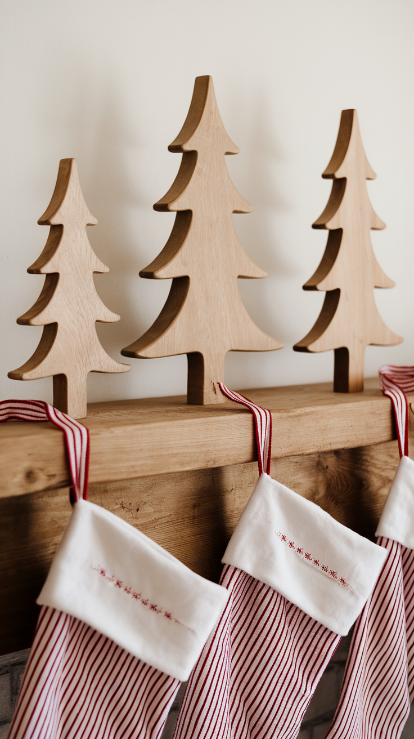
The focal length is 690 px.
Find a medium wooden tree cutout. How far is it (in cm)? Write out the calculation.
Pixel: (203, 258)
Opposite edges: (201, 404), (205, 76)
Size in pixels = sqrt((205 - 201)**2 + (404 - 76)**2) = 328 px
Physical size ~ 37.1 cm
Distance from the camera = focal length * physical size / size in pixels = 690 * 37.1 / 328 = 78.0 cm
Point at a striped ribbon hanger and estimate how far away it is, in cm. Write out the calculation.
Pixel: (259, 427)
Opposite edges: (221, 382), (269, 473)
Size in pixels = sqrt((269 - 221)**2 + (473 - 382)**2) = 103 px
Physical size ~ 11.1 cm
Distance from the camera = focal length * physical size / size in pixels = 690 * 11.1 / 103 = 74.4 cm
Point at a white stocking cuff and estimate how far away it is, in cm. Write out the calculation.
Pixel: (132, 591)
Opposite edges: (63, 538), (203, 644)
Size in pixels = sqrt((203 - 63)**2 + (644 - 538)**2) = 176 px
Physical size ~ 16.4 cm
Distance from the camera = focal length * physical size / size in pixels = 690 * 16.4 / 176 = 64.3 cm
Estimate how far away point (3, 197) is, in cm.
77.2
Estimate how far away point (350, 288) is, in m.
0.901
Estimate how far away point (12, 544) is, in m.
0.676
